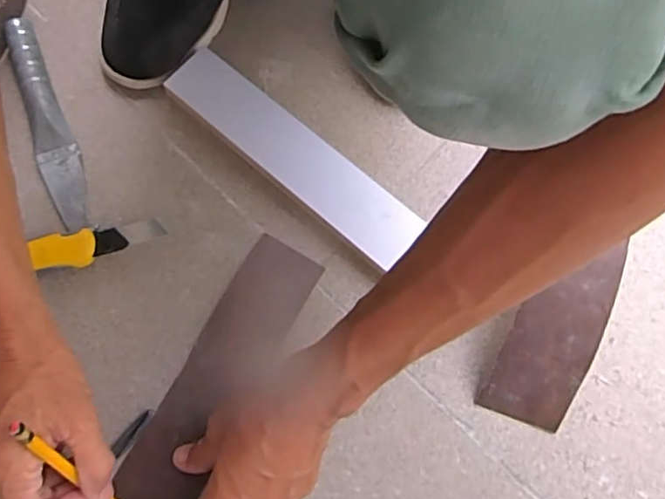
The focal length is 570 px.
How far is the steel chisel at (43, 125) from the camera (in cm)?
48.8
